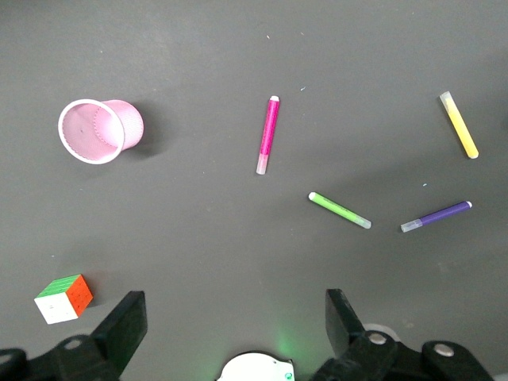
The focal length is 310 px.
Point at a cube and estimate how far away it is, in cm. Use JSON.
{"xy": [62, 302], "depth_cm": 56.2}
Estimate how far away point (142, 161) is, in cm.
54.1
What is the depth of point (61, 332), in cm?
65.6
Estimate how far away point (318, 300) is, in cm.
64.1
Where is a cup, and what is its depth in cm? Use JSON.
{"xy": [96, 130], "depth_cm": 51.4}
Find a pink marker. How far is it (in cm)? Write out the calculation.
Pixel: (272, 111)
Edges: (261, 174), (275, 96)
Size in the image = √((275 − 261)² + (174 − 96)²) = 79 px
Actual size ≈ 13.5 cm
Depth = focal length × actual size ÷ size in the image = 310 × 13.5 ÷ 79 = 53.0 cm
